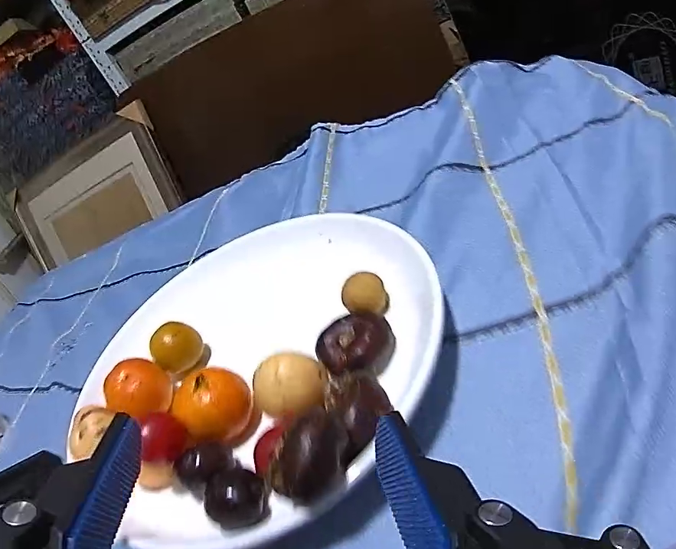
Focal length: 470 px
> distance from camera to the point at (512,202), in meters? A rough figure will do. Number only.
0.32
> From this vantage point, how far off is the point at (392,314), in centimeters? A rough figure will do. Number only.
27
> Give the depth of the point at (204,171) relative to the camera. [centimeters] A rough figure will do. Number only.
130
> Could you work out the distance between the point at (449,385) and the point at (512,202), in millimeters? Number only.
154
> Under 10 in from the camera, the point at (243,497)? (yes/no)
Yes.
